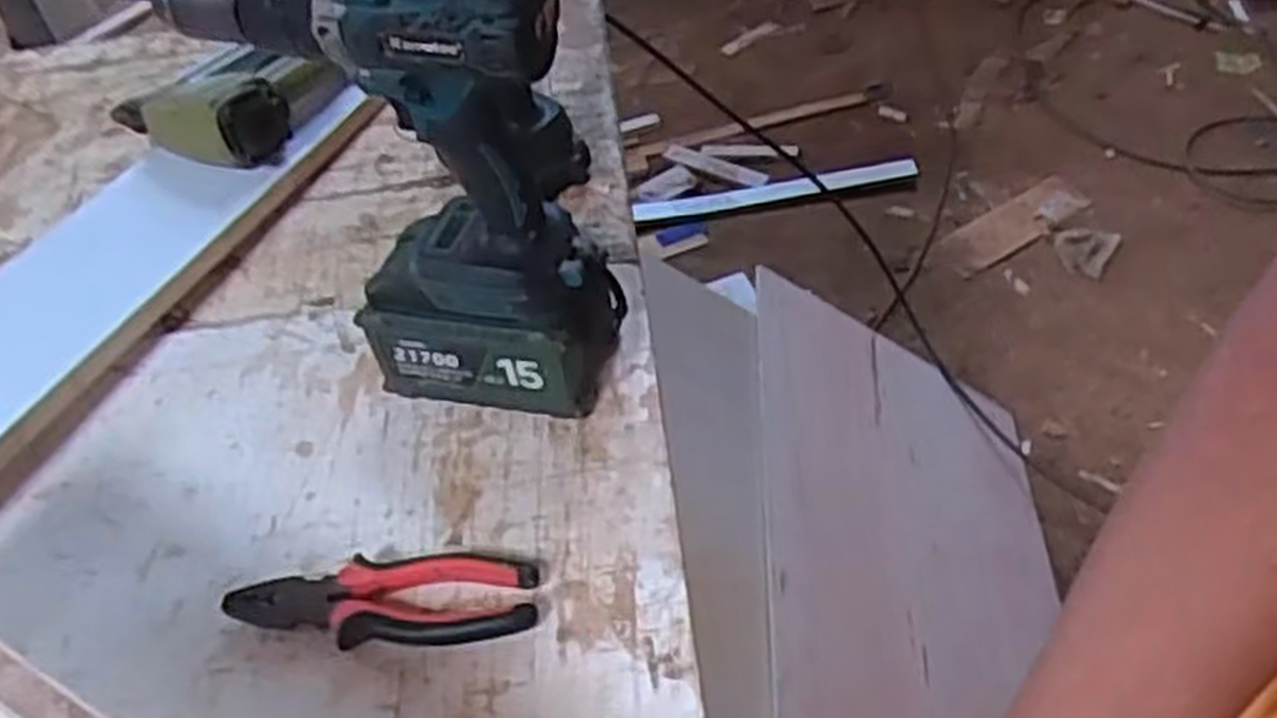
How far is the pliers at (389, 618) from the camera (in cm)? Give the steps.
Opposite edges: (221, 600), (539, 586)
True size parallel to the image plane ~ 16.6 cm
Size in pixels = sqrt((539 - 221)**2 + (600 - 586)**2) = 318 px
Focal length ~ 1080 px
Distance from the camera = focal length * true size / size in pixels = 1080 * 16.6 / 318 = 56.4 cm
